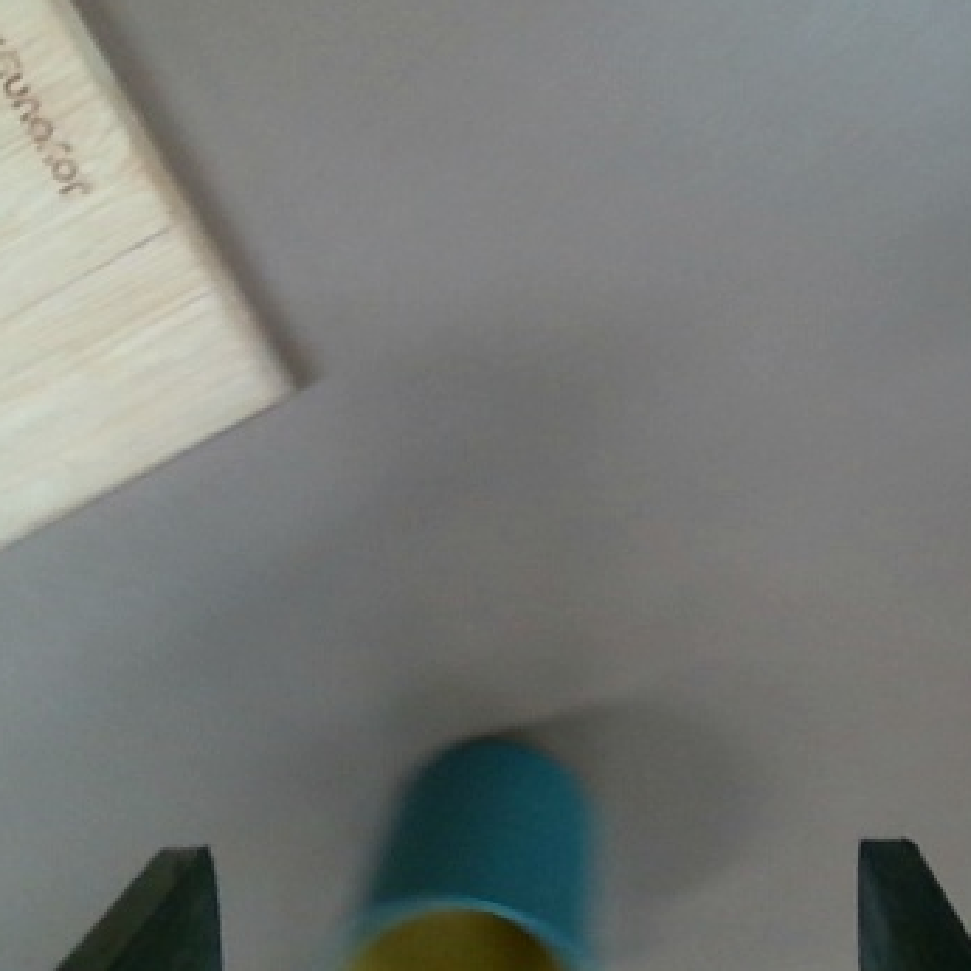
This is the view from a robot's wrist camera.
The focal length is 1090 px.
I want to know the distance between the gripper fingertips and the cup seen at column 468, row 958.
About 24.2 centimetres from the cup seen at column 468, row 958.

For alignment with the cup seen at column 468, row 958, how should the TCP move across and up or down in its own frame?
You'd move 3.7 centimetres left and 13.5 centimetres down.

